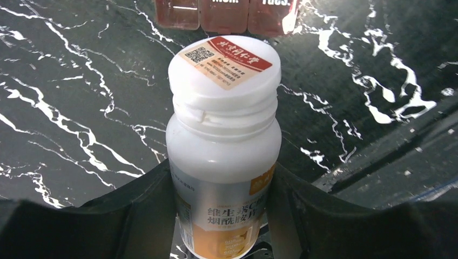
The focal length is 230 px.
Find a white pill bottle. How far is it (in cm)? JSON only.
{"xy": [224, 108], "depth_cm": 7.2}
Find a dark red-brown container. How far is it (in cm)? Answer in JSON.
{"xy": [224, 13], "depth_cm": 13.7}
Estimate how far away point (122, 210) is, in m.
0.064
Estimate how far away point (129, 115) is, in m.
0.208
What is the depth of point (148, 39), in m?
0.170
